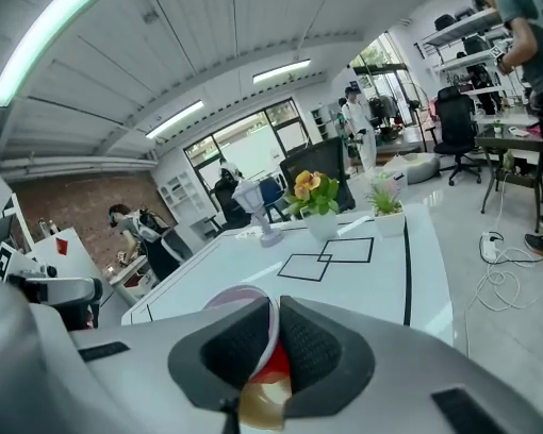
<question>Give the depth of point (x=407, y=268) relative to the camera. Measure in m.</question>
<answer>0.17 m</answer>
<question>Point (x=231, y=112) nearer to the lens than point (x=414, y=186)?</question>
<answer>No</answer>
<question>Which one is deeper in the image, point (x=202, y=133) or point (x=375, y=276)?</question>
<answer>Point (x=202, y=133)</answer>
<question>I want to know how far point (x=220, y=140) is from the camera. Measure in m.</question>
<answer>3.78 m</answer>
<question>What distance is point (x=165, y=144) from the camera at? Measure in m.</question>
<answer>3.44 m</answer>
